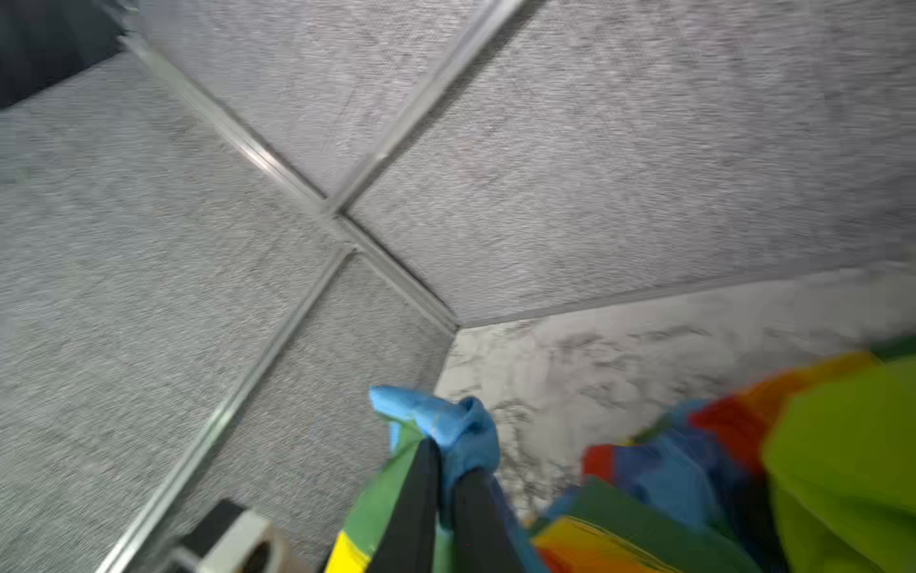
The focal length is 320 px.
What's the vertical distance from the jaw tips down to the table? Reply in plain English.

The drop is 15.4in.

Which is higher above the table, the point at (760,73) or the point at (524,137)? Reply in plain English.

It's the point at (524,137).

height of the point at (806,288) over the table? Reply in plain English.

It's 0.0in up.

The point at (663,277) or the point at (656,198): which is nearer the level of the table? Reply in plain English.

The point at (663,277) is lower.

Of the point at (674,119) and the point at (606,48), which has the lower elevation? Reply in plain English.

The point at (674,119) is lower.

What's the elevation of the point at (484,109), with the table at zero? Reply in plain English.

It's 15.2in up.

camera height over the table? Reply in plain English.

It's 18.0in up.

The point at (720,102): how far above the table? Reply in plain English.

Its height is 8.8in.

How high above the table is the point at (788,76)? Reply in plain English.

Its height is 8.4in.

